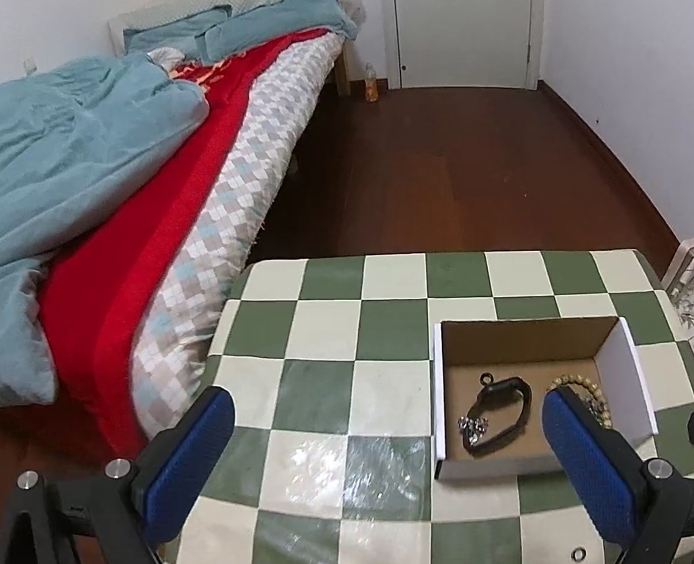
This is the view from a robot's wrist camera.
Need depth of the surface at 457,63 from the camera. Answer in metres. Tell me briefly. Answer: 1.90 m, roughly.
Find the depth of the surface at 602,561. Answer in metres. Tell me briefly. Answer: Roughly 0.20 m.
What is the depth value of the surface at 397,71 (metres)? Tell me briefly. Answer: Roughly 1.99 m from the viewpoint.
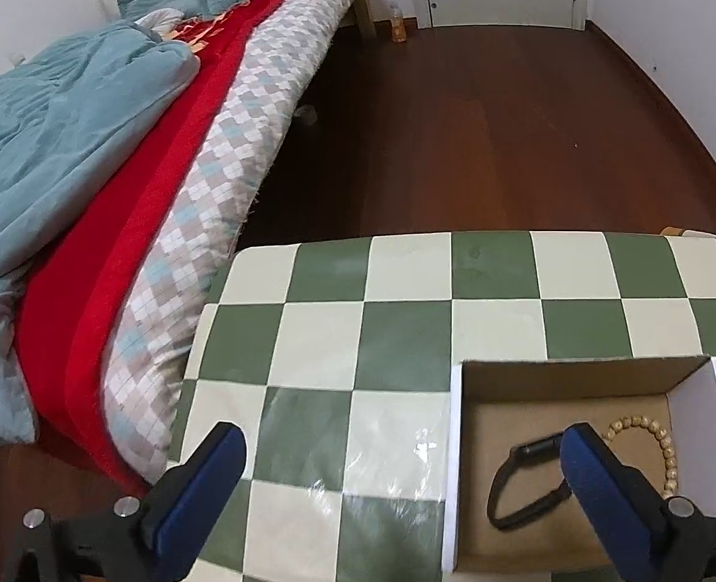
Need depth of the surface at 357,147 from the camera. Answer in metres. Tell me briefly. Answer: 1.21 m, roughly.
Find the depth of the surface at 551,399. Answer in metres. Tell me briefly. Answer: Roughly 0.25 m.
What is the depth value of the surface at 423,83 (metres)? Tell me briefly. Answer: Roughly 1.37 m from the viewpoint.
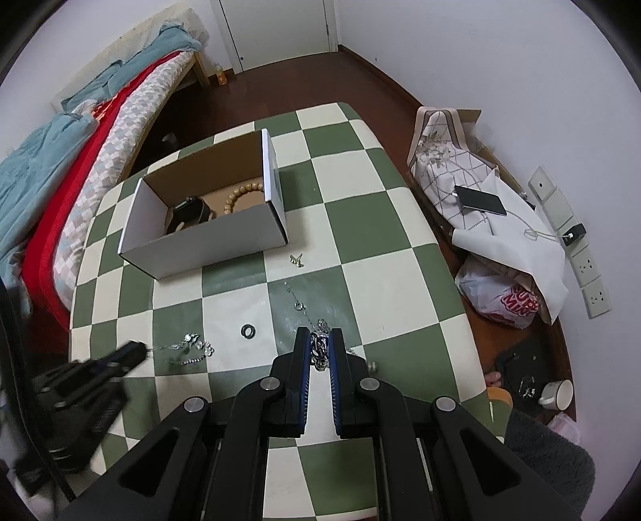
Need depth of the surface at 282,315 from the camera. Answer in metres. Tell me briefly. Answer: 0.23 m, roughly.
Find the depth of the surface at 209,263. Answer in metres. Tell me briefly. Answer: Roughly 0.26 m.
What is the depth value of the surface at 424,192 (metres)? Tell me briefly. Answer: Roughly 0.64 m from the viewpoint.
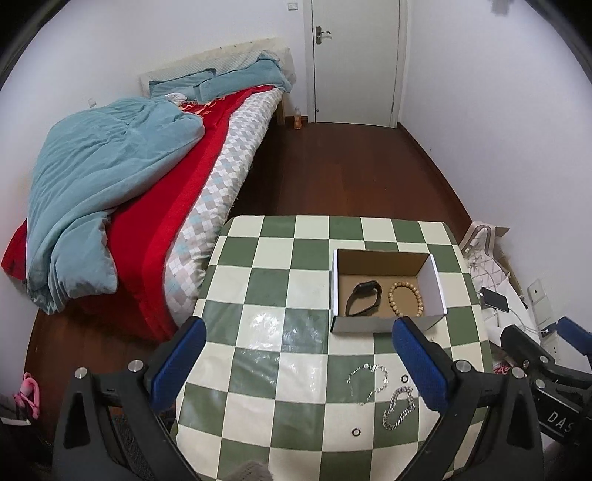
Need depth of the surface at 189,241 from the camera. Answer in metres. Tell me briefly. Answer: 0.48 m, roughly.
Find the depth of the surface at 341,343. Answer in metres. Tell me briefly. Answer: Roughly 0.35 m.
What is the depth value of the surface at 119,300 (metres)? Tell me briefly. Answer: Roughly 0.45 m from the viewpoint.
